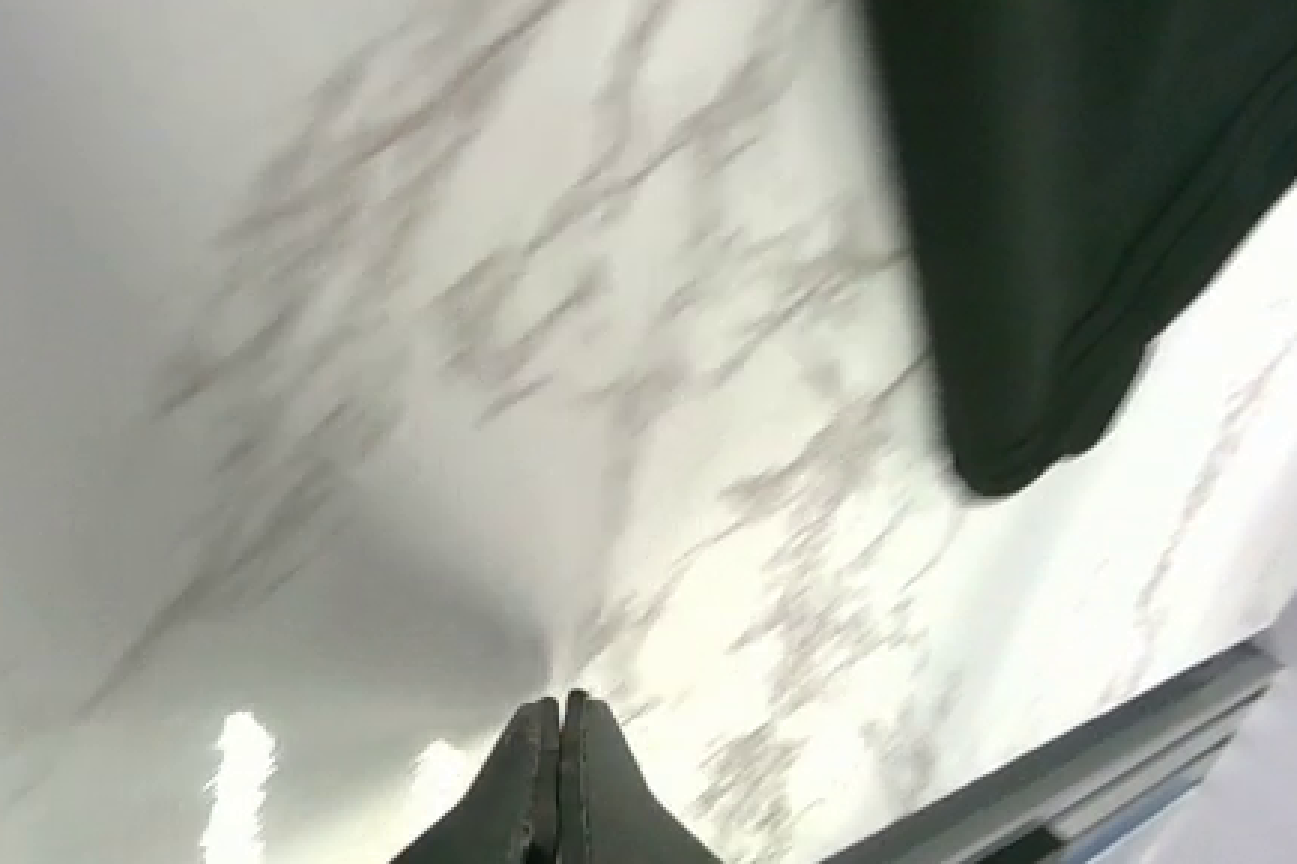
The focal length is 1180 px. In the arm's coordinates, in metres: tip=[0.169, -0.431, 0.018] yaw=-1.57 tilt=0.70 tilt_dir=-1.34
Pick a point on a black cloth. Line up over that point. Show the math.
Black cloth: pixel (1122, 52)
Going straight down, the gripper lands at: (519, 700)
Error right in the picture ≈ 0.091 m
Error up in the picture ≈ 0.065 m
Picture right, in the arm's axes = (cos(yaw), sin(yaw)) = (cos(-1.57), sin(-1.57)) = (0.001, -1.000)
Picture up, in the arm's axes = (-sin(yaw), cos(yaw)) = (1.000, 0.001)
Move = error right · picture right + error up · picture up = 0.091 · (0.001, -1.000) + 0.065 · (1.000, 0.001) = (0.065, -0.091) m
New position = tip + move = (0.169, -0.431) + (0.065, -0.091) = (0.234, -0.522) m
Distance to move = √(0.065² + (-0.091)²) = 0.112 m
Lined up to begin with (within 0.02 m)? 0.112 ≥ 0.02, so no
